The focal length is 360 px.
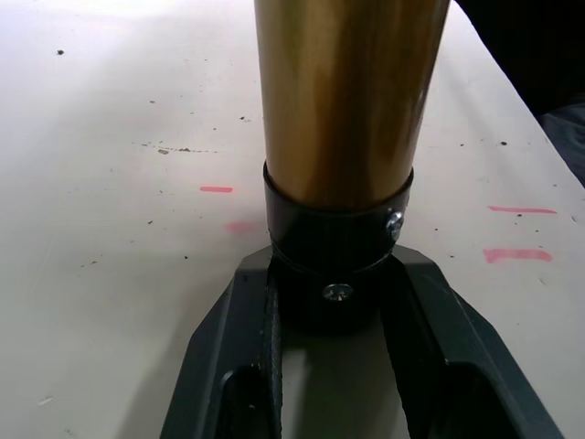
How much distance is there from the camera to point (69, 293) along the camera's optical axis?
0.308 ft

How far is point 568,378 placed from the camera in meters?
0.08

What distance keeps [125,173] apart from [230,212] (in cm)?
4.2

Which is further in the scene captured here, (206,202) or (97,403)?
(206,202)

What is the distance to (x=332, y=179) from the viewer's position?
0.06 m

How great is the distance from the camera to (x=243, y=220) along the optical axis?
0.365 ft

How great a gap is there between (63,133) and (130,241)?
67mm

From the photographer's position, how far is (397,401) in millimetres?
80

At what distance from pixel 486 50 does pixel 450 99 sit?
0.07 m

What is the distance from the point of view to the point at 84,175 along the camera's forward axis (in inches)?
4.88

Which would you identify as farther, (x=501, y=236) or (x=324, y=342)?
(x=501, y=236)

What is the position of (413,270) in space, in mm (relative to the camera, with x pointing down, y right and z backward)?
(10, 24, -74)

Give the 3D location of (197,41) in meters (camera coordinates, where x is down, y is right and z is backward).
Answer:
(-0.094, -0.050, -0.191)

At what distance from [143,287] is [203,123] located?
7.5 cm

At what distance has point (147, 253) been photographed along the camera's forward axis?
0.10 meters

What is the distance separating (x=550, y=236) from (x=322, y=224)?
87mm

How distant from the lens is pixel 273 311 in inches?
2.78

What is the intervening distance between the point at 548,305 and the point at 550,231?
2.8cm

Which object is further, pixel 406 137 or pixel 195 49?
pixel 195 49

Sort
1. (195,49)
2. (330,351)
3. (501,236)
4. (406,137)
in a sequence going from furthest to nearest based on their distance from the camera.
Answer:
(195,49) → (501,236) → (330,351) → (406,137)

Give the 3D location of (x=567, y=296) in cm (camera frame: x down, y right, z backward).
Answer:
(2.1, 7.4, -9.7)

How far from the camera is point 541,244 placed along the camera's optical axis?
10.9cm

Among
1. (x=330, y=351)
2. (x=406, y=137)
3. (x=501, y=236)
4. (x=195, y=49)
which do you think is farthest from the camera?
(x=195, y=49)
